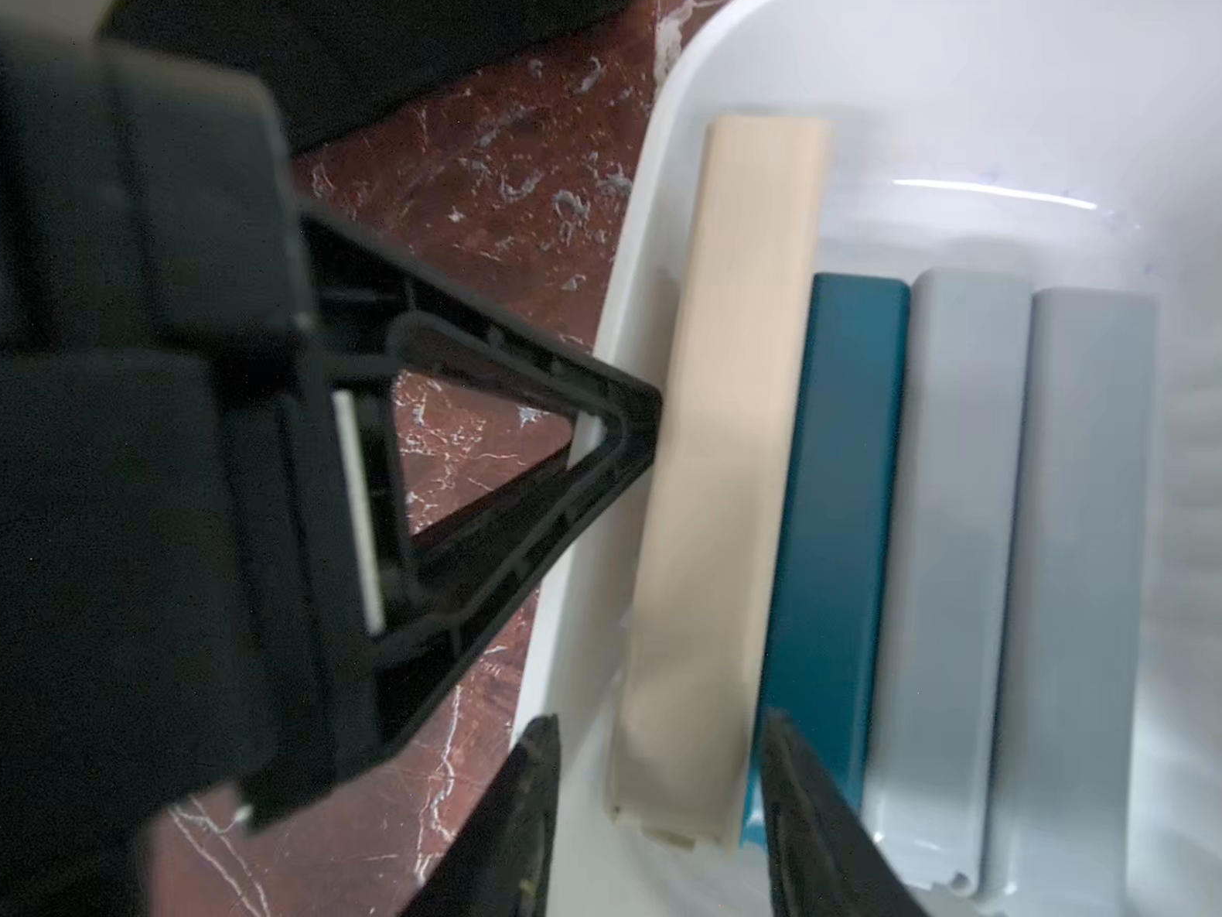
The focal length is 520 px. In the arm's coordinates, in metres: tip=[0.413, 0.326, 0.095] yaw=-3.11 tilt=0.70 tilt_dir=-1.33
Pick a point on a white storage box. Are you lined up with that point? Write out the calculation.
White storage box: at (1161, 141)
Going straight down, the gripper lands at: (663, 737)
Gap right in the image ≈ 0.125 m
Gap up in the image ≈ 0.129 m
Image right, in the arm's axes = (cos(yaw), sin(yaw)) = (cos(-3.11), sin(-3.11)) = (-1.000, -0.032)
Image up, in the arm's axes = (-sin(yaw), cos(yaw)) = (0.032, -1.000)
Move = gap right × image right + gap up × image up = 0.125 × (-1.000, -0.032) + 0.129 × (0.032, -1.000) = (-0.121, -0.133) m
Goal = tip + move = (0.413, 0.326) + (-0.121, -0.133) = (0.292, 0.193) m
Length of the move = √((-0.121)² + (-0.133)²) = 0.180 m
Lined up (within 0.02 m)? 0.180 ≥ 0.02, so no
